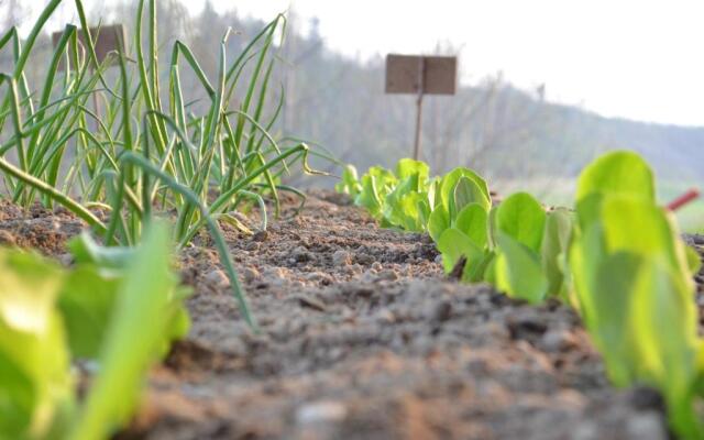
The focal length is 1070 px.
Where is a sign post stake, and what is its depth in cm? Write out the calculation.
Pixel: (420, 81)
Edge pixels: (414, 157), (424, 56)
Size in the image = √((424 - 414)² + (157 - 56)²) = 101 px
Physical size ≈ 23.9 cm
Depth = focal length · physical size / size in the image = 1070 · 23.9 / 101 = 253.2 cm
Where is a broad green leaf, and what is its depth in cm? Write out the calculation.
Pixel: (616, 315)
Edge pixels: (615, 253), (617, 385)
Size in the image = √((617 - 615)² + (385 - 253)²) = 132 px
Physical size ≈ 9.3 cm
Depth = focal length · physical size / size in the image = 1070 · 9.3 / 132 = 75.4 cm
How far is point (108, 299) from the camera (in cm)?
76.3
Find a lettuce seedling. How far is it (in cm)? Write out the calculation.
Pixel: (520, 248)
Edge pixels: (518, 193), (521, 298)
Size in the image = √((521 - 518)² + (298 - 193)²) = 105 px
Physical size ≈ 8.7 cm
Depth = focal length · physical size / size in the image = 1070 · 8.7 / 105 = 88.7 cm
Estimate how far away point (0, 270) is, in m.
0.73
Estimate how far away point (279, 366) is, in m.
0.81
